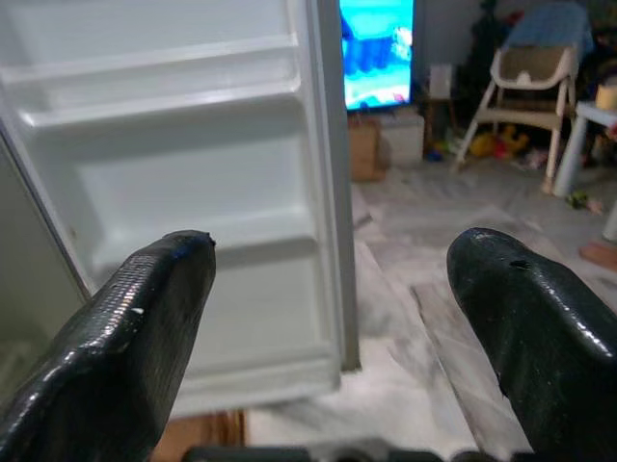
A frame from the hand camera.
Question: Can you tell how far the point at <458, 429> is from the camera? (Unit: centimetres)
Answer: The point at <458, 429> sits about 92.8 cm away.

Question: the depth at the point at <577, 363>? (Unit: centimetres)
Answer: Depth: 6.1 cm.

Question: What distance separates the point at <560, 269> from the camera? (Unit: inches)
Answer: 3.0 in, roughly.

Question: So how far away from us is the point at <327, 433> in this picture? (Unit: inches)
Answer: Roughly 37.2 in from the viewpoint.

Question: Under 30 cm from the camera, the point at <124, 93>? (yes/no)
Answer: No.

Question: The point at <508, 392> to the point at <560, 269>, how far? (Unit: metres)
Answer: It comes to 0.027 m.

